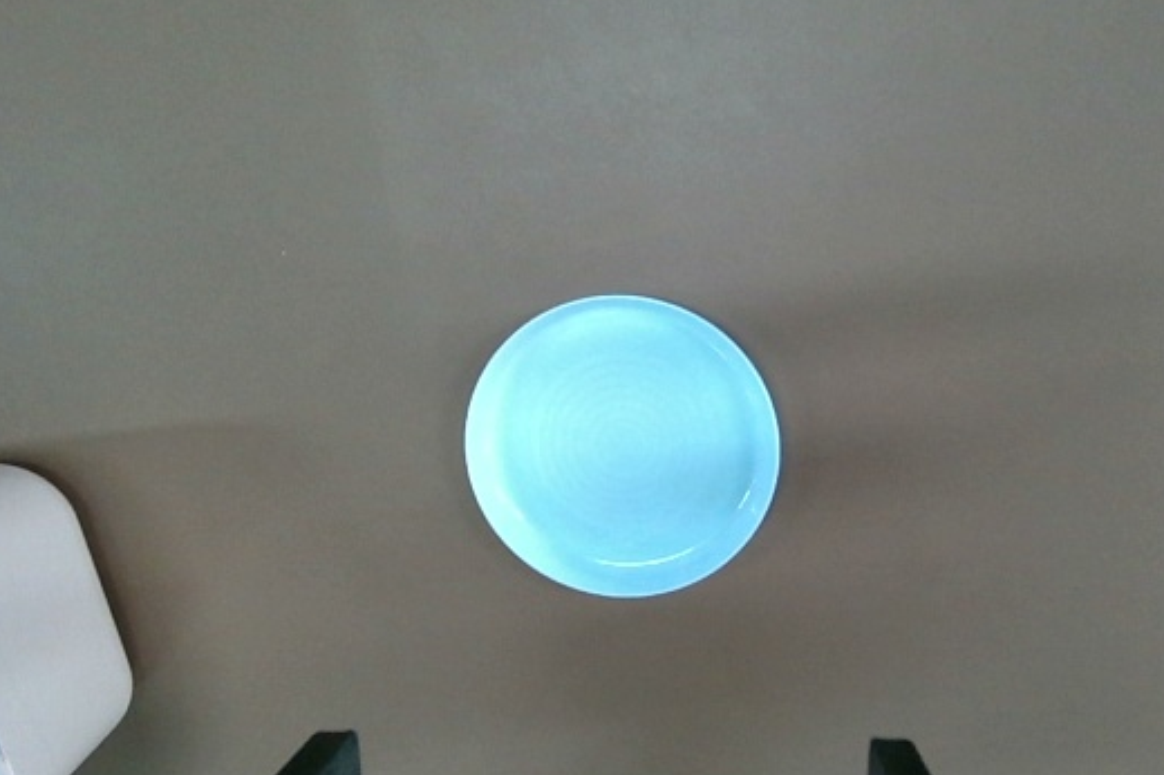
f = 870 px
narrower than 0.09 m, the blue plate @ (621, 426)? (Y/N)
N
